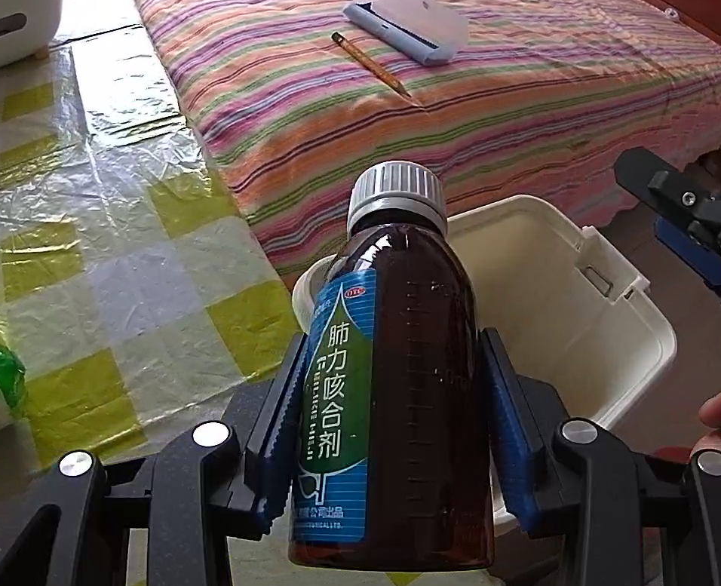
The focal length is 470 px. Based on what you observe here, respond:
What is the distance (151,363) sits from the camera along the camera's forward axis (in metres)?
0.214

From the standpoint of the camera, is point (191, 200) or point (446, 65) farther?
point (446, 65)

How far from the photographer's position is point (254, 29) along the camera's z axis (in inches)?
18.27

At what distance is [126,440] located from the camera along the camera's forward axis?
187mm

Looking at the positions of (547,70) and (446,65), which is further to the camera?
(547,70)

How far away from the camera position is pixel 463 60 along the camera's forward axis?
1.593 ft

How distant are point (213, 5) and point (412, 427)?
2.043 ft

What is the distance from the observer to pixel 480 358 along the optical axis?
10.4 cm

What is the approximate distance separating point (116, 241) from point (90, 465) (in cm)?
22.2

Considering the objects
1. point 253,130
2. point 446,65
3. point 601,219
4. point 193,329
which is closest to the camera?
point 193,329

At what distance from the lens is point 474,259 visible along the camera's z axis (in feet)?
1.096

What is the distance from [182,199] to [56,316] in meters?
0.115

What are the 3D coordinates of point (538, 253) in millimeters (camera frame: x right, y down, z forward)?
(141, -30, 348)

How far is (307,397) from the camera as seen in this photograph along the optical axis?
0.098 m

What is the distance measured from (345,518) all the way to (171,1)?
704 millimetres

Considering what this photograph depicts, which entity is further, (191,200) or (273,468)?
(191,200)

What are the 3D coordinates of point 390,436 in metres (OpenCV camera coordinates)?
(0.005, 0.027, 0.086)

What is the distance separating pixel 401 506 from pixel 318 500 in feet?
0.053

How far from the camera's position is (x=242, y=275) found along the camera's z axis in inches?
10.12

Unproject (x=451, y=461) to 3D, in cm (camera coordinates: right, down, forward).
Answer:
(1.7, 3.3, 8.5)

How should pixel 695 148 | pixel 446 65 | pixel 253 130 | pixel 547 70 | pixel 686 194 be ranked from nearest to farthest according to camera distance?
1. pixel 686 194
2. pixel 253 130
3. pixel 446 65
4. pixel 547 70
5. pixel 695 148

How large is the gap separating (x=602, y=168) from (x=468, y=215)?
1.905 feet

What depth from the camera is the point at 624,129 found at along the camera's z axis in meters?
0.688
